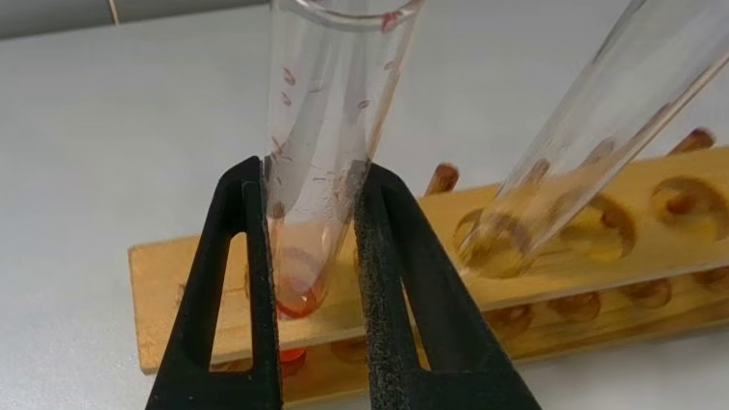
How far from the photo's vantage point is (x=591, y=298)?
262mm

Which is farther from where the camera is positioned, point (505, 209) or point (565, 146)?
point (505, 209)

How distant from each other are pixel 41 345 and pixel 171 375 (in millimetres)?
188

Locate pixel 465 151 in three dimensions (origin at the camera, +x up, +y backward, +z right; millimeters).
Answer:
(26, -310, 47)

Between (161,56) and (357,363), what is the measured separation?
7.63 inches

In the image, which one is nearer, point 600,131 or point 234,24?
point 600,131

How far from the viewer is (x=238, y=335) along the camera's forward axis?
15.3 cm

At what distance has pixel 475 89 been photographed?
1.088 ft

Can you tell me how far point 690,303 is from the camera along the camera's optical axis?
0.265m

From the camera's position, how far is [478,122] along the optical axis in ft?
1.051

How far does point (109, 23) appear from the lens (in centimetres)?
33.6

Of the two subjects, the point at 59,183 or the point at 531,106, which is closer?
the point at 59,183

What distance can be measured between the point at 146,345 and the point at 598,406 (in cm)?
18.0

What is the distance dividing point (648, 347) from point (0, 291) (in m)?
0.267

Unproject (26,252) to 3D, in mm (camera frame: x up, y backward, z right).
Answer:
(-21, -252, -148)

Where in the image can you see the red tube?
(338, 100)

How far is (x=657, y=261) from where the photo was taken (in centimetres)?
18.5

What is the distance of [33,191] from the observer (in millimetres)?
268
